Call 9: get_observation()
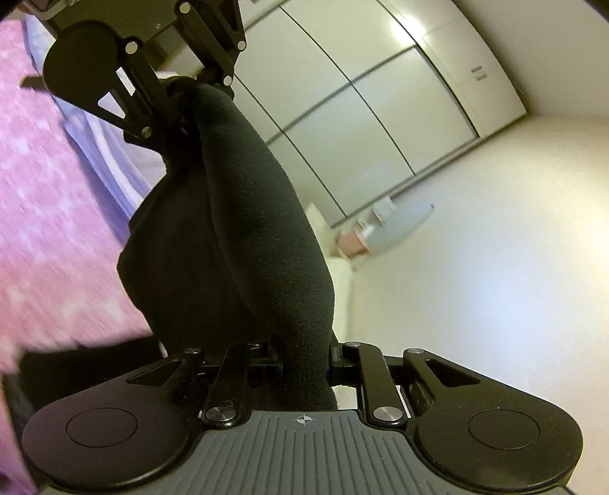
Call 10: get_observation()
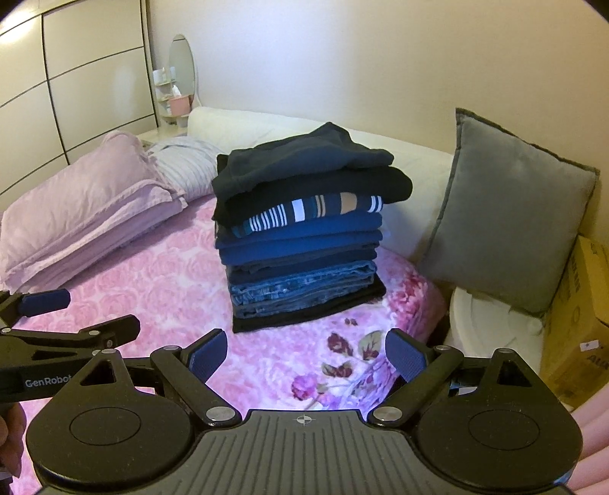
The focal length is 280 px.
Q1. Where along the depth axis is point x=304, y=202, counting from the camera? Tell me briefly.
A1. Depth: 51.8 centimeters.

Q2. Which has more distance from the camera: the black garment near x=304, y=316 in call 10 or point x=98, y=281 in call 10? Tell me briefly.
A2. Point x=98, y=281 in call 10 is further away.

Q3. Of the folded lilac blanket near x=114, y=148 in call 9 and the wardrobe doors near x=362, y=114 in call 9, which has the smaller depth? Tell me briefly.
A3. Looks like the folded lilac blanket.

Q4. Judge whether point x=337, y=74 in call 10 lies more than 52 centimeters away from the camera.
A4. yes

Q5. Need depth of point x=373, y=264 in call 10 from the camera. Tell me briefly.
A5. It's 63.2 centimeters away.

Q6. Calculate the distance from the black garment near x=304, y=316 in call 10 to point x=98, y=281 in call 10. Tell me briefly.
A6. roughly 73.0 centimeters

